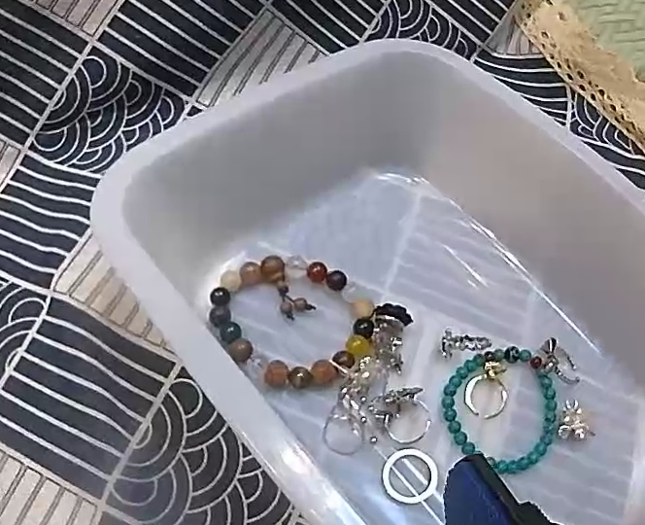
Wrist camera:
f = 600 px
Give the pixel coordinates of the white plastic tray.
(313, 92)

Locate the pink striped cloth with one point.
No pink striped cloth in view, so I can't say.

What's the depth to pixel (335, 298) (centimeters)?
About 28.7 centimetres

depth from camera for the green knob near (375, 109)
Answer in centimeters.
I can't answer that: there isn't a green knob in the photo.

